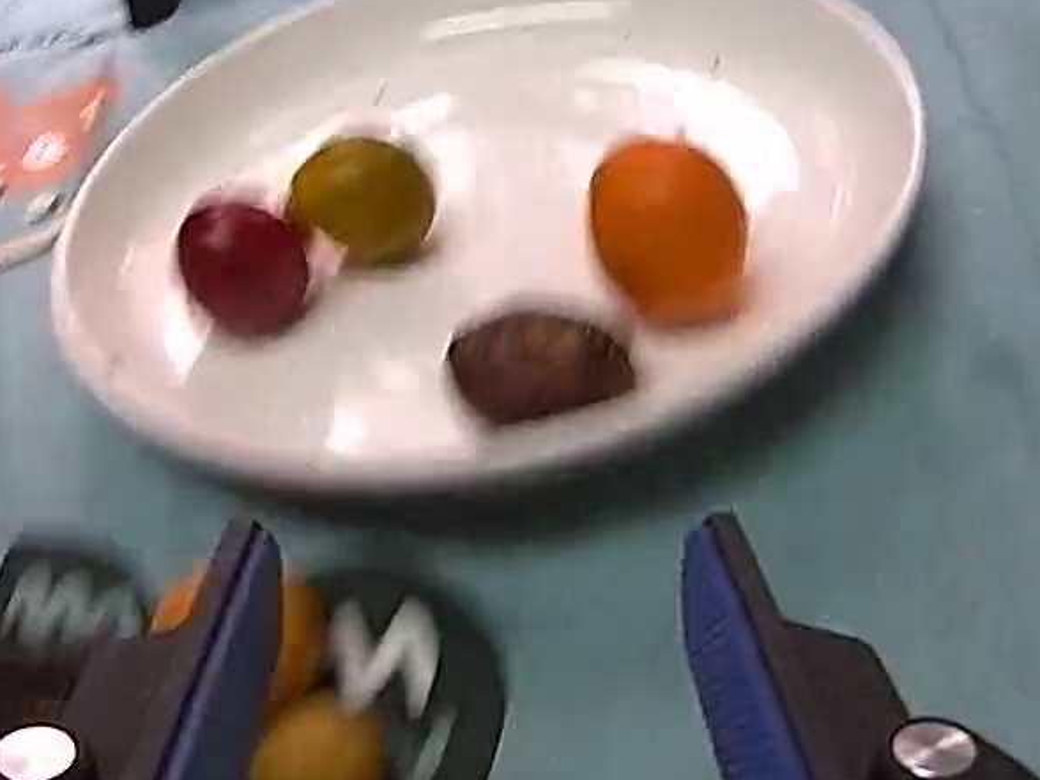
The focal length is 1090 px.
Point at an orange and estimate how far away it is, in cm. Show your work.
Location: (665, 206)
Endpoints: (667, 140), (667, 326)
Size in pixels = 326 - 140 = 186 px
Physical size ≈ 4.4 cm
Distance from the camera = focal length * physical size / size in pixels = 1090 * 4.4 / 186 = 25.8 cm
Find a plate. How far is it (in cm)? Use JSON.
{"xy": [508, 69], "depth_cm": 38.7}
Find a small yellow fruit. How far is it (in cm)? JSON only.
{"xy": [322, 756], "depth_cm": 18.4}
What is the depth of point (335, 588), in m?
0.235
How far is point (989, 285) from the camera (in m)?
0.256
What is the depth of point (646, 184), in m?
0.250
